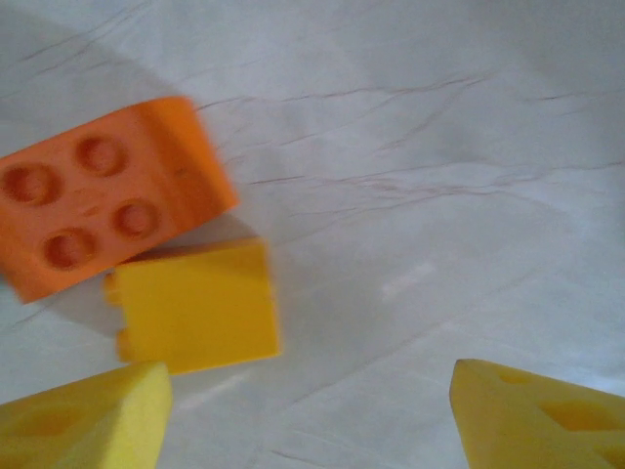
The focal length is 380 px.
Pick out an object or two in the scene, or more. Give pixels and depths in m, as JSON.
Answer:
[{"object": "orange brick", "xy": [108, 216], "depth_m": 0.087}, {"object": "yellow brick", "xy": [196, 306], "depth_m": 0.099}]

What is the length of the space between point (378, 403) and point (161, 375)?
0.075 meters

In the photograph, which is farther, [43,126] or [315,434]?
[315,434]

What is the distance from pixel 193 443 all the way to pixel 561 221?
144 millimetres

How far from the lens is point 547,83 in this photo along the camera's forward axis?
126 mm

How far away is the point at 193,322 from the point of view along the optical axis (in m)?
0.099

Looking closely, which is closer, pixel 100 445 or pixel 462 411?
pixel 100 445

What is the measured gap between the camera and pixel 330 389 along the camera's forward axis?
0.125 m

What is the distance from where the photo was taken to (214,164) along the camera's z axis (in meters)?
0.104

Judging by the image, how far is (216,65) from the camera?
4.18 inches

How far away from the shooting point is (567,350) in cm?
14.2

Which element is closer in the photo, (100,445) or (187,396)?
(100,445)

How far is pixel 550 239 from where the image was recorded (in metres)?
0.134

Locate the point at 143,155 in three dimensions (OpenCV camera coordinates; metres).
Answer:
(-0.038, -0.018, 0.088)

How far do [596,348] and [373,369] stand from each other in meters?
0.089

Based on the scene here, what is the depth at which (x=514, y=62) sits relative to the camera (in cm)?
12.3

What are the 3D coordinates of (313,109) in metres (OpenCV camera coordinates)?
(0.002, -0.037, 0.113)

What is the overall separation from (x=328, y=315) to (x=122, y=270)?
6.2 cm
